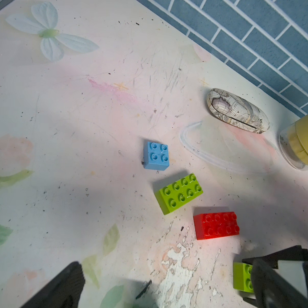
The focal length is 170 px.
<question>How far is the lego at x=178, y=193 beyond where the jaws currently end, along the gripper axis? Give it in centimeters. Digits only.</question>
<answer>13.3</answer>
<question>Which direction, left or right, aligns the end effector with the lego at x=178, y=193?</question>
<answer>right</answer>
